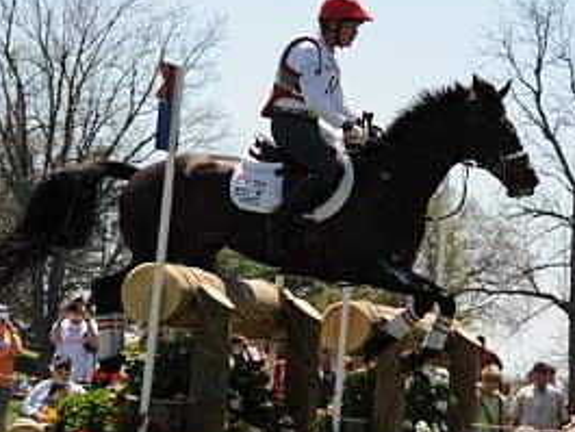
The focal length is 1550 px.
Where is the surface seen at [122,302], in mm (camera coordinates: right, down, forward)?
(-1329, 698, 12439)

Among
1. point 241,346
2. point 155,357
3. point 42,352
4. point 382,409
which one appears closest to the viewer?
point 155,357

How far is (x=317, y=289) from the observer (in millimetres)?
41033

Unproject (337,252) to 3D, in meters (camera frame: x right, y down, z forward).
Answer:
(0.40, 0.29, 12.35)

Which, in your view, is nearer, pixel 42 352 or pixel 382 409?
pixel 382 409

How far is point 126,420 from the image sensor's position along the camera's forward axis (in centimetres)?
1167

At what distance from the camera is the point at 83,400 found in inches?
463

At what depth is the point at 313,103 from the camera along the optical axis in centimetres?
1216

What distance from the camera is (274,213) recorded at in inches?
486

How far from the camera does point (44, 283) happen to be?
5100cm

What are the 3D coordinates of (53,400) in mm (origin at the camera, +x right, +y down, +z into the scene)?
(-1981, 1557, 13000)

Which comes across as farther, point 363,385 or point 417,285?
point 363,385

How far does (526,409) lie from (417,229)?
20.9ft

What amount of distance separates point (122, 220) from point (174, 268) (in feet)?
4.90

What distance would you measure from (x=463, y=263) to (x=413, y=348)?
3438 centimetres

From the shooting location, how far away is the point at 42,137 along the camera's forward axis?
172ft

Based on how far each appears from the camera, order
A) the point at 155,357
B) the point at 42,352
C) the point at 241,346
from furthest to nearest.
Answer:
the point at 42,352
the point at 241,346
the point at 155,357

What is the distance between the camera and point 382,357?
46.9 feet

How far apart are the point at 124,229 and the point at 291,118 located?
195 cm

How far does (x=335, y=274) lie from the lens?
40.6 ft

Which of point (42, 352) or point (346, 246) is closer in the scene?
point (346, 246)

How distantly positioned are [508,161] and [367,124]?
1249mm

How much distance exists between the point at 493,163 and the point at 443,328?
1555 millimetres
